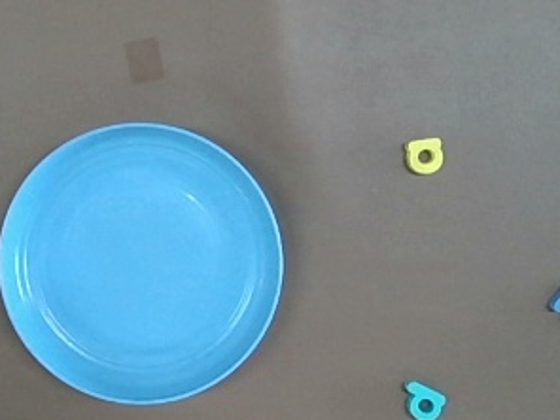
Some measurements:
From the look of it, point x=441, y=61 is 54.4 centimeters from the camera.
Point x=6, y=407 sits 51.7 centimeters from the camera.
From the lens, point x=52, y=394 is about 52.1 centimeters away.
Point x=477, y=275 sits 55.8 centimeters from the camera.
Point x=152, y=201 appears at a camera distance of 51.9 centimeters.
From the look of it, point x=110, y=139 is 50.3 centimeters from the camera.
